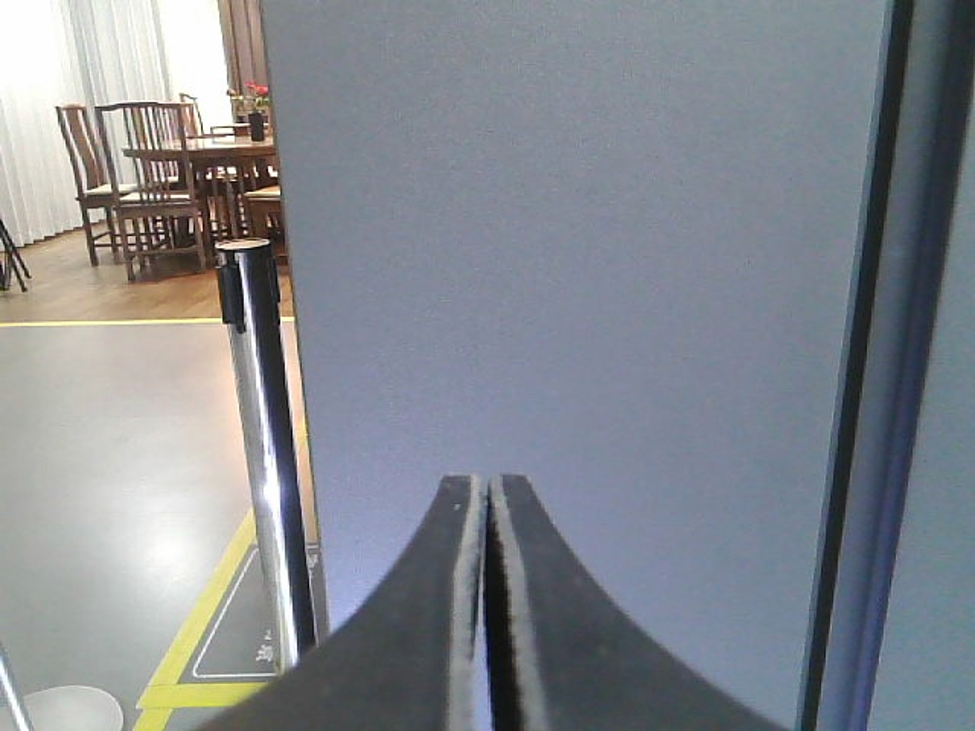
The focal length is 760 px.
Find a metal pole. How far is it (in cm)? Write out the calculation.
Pixel: (249, 273)
Opposite edges: (248, 456), (295, 450)
Apparent size = √((295 − 248)² + (456 − 450)²) = 47 px
Real size ≈ 5.7 cm
Distance = focal length × real size / apparent size = 760 × 5.7 / 47 = 92.2 cm
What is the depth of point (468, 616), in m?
0.081
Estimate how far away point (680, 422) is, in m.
0.555
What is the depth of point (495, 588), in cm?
9.6
